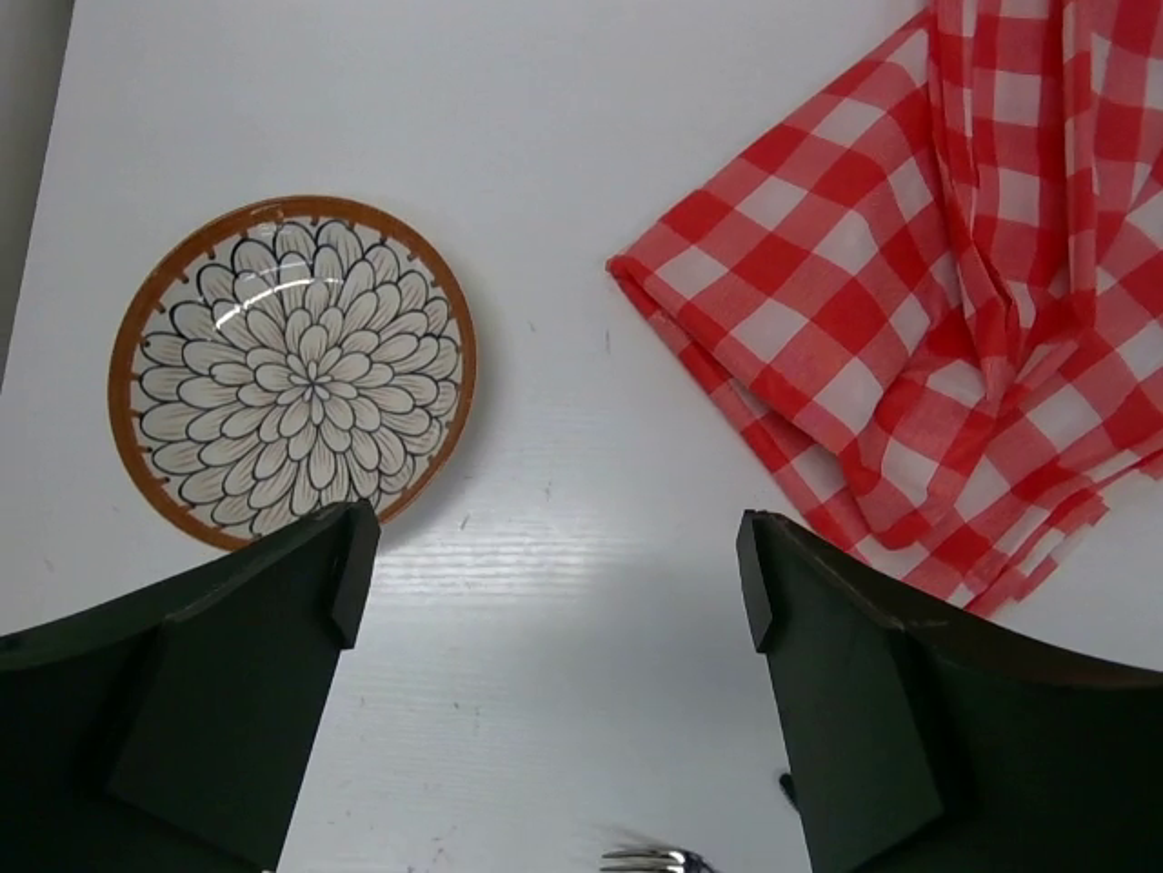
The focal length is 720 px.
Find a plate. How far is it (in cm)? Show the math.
Position in the image: (293, 371)
Opposite edges: (109, 401), (473, 332)
Size in pixels = sqrt((473 - 109)^2 + (401 - 332)^2) = 370 px
Actual size ≈ 20.2 cm
Depth = focal length * actual size / size in pixels = 720 * 20.2 / 370 = 39.3 cm
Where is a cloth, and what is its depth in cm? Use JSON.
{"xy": [911, 291], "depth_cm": 38.4}
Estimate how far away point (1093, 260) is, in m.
0.388
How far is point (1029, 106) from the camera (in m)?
0.416
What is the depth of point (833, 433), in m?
0.343
